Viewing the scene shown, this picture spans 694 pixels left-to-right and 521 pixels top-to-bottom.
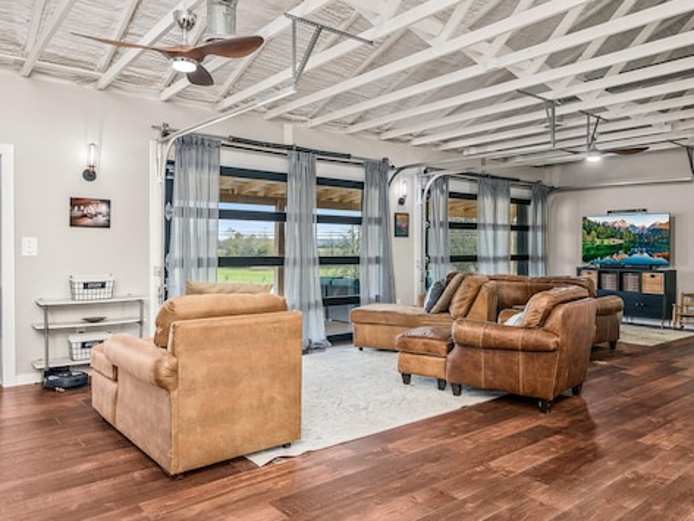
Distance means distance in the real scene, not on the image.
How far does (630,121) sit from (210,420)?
640cm

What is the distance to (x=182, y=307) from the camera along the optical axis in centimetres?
313

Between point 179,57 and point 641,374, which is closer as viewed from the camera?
point 179,57

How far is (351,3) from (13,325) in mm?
4186

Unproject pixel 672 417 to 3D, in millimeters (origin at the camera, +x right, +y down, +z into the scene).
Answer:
(2444, 1176, 4021)

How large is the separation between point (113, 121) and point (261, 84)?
5.33 ft

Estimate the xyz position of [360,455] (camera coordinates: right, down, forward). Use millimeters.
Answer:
(84, 1194, 3381)

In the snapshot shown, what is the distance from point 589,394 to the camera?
4727mm

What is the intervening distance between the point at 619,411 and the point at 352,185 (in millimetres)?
4733

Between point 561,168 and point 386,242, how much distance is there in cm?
501

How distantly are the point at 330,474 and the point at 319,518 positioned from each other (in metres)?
0.50

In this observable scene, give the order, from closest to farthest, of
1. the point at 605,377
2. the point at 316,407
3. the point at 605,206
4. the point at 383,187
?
1. the point at 316,407
2. the point at 605,377
3. the point at 383,187
4. the point at 605,206

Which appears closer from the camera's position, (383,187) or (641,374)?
(641,374)

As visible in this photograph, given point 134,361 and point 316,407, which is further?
point 316,407

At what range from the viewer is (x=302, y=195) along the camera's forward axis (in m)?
7.01

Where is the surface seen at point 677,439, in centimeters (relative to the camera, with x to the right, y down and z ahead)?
(219, 118, 355)

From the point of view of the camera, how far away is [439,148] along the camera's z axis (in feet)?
29.4

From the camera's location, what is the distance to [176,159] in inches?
238

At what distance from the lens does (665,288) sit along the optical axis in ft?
28.0

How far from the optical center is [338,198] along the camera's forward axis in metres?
7.77

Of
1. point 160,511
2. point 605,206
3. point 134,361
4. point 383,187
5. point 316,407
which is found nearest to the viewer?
point 160,511

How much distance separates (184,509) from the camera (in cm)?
271

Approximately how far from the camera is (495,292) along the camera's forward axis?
6.18m
